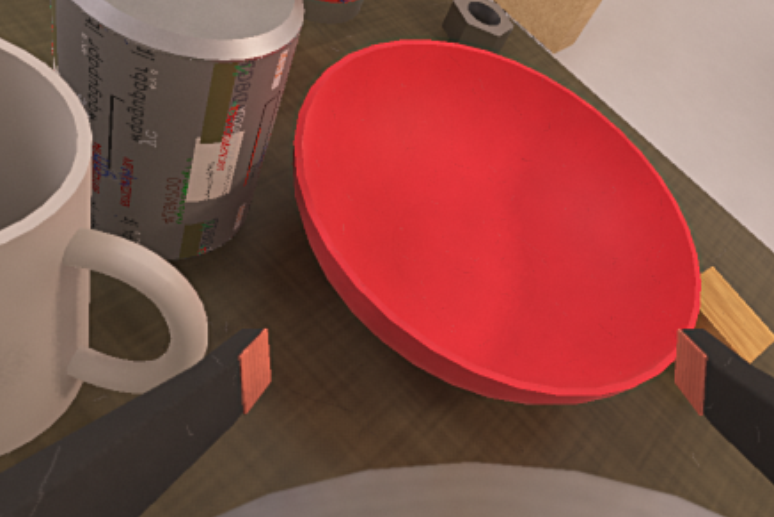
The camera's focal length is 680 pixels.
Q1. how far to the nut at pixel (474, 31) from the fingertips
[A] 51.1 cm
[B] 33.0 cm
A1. B

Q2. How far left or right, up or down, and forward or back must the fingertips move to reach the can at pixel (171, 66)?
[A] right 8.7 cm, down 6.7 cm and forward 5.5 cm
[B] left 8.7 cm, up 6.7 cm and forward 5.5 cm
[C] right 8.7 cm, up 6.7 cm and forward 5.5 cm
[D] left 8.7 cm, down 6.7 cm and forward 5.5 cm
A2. B

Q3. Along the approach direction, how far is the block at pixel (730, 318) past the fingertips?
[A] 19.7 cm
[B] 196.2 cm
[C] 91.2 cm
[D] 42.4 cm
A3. A

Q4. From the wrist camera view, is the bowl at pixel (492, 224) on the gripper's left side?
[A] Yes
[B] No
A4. B

